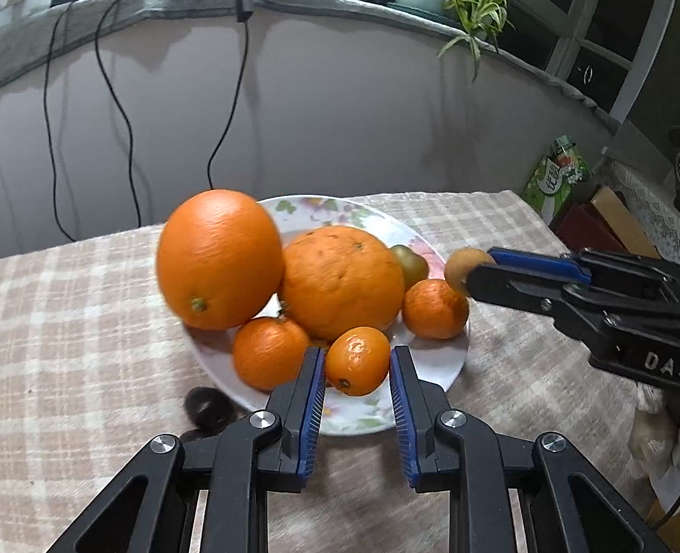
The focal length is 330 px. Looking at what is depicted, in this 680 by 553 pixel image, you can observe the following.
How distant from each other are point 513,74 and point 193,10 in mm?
546

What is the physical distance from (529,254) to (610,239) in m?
0.69

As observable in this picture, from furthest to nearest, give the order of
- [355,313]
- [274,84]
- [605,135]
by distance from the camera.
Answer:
[605,135] → [274,84] → [355,313]

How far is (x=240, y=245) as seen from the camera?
136mm

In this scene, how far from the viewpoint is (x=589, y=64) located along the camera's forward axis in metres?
1.24

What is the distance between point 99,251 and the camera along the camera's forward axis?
213mm

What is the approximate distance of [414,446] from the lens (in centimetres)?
7.4

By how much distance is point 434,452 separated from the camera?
2.81 inches

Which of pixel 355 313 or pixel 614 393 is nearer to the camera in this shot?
pixel 355 313

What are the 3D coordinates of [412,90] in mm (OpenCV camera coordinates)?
(109, -287, 446)

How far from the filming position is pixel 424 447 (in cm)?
7.3

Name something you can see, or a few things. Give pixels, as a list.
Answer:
- plate (435, 377)

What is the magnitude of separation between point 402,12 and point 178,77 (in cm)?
30.4

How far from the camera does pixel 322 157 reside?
0.48 m

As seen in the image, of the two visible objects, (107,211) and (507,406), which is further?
(107,211)

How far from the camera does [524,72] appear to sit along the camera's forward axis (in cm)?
47.9

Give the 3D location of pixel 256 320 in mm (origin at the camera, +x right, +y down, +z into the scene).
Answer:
(-38, 20, 148)

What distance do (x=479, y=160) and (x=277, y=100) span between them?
444mm
